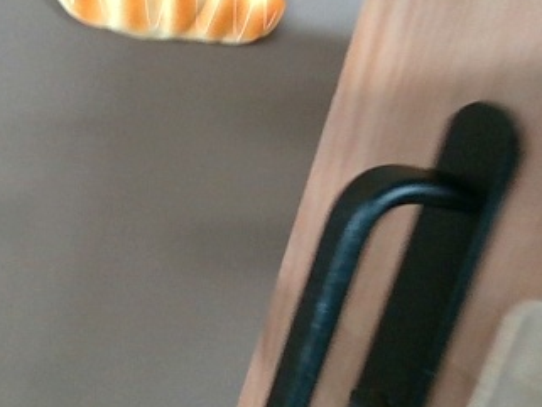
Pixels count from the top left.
The point at 531,68 or the point at 81,394: which one is farther away from the camera? Tell me briefly.
It would be the point at 81,394.
Give me the range from the camera to the point at 17,32. Tell me briefly.
360 millimeters or so.
How far into the scene is the point at 21,357, counting from the camera? Tell me briefly.
It's about 429 millimeters away.
Which is the far one, the point at 31,254 or the point at 453,183? Tell me briefly.
The point at 31,254 sits farther back.
